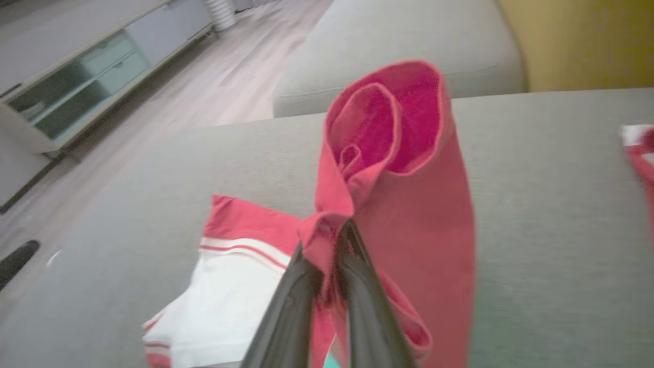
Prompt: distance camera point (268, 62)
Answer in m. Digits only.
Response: 1.90

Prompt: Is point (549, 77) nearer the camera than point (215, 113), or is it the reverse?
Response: point (549, 77)

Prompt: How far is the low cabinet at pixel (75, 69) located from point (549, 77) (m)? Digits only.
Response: 2.53

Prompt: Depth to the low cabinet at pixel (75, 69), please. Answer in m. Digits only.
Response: 1.71

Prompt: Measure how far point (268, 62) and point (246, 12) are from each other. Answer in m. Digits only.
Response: 2.36

